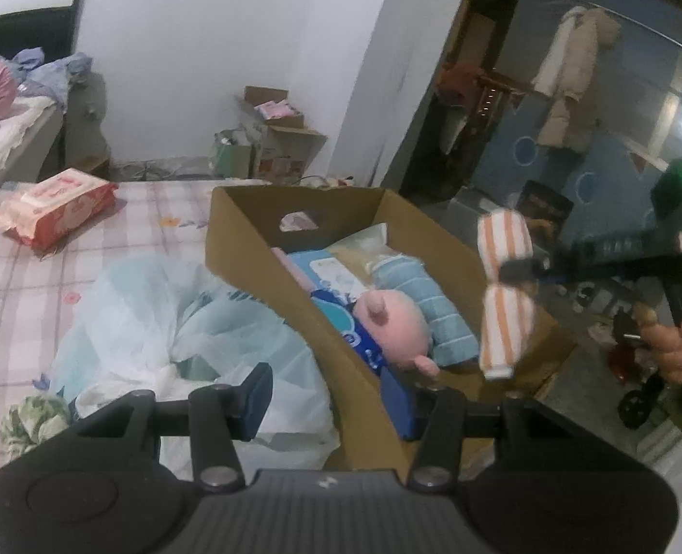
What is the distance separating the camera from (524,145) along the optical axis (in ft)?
6.87

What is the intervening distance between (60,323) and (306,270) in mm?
313

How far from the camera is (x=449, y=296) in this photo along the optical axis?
487mm

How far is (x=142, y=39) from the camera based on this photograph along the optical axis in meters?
1.30

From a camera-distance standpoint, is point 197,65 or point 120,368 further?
point 197,65

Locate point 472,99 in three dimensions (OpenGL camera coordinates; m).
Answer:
(0.995, 1.327, -2.342)

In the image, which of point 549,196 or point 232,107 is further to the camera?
point 232,107

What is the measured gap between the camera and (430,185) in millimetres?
2392

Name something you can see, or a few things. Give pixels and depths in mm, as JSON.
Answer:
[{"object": "pink plush", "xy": [393, 319], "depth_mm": 356}, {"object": "blue towel roll", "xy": [438, 305], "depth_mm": 427}, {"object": "pale plastic bag", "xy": [153, 314], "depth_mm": 222}, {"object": "box", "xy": [245, 252], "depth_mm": 338}, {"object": "wipes pack", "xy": [56, 201], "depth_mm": 377}]

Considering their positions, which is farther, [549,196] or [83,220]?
[549,196]

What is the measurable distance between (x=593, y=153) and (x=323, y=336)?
7.561ft

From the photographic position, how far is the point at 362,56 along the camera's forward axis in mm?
1441

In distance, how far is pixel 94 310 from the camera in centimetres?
23.2

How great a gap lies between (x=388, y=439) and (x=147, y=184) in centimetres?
61.5

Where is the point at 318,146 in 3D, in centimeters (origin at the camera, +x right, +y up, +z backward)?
(-11.0, 67.0, -176.2)

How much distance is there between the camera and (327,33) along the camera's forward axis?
5.184 feet

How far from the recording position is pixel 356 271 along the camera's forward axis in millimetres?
498

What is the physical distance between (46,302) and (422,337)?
0.42m
